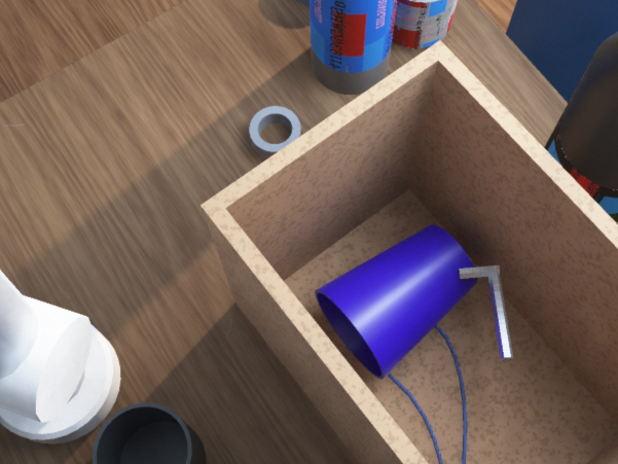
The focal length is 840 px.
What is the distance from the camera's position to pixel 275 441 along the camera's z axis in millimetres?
699

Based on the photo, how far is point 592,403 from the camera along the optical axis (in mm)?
702

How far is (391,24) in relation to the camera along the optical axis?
0.739m

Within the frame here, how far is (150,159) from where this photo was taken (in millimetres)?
793

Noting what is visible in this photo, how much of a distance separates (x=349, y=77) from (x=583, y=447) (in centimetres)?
38.4

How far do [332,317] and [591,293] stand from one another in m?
0.223

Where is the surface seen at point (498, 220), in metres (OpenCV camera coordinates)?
(0.146, -0.009, 0.649)

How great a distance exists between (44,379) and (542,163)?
1.179 feet

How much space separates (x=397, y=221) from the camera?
2.505ft

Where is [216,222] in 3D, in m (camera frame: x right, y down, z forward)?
(-0.058, -0.006, 0.533)

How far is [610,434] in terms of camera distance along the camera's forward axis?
69.3cm

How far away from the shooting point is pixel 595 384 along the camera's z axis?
68.2 cm

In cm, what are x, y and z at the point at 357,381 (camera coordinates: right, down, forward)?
(2.8, 8.8, 49.5)

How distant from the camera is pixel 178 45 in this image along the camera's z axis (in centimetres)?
83.7

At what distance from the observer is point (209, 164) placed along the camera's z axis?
0.791m
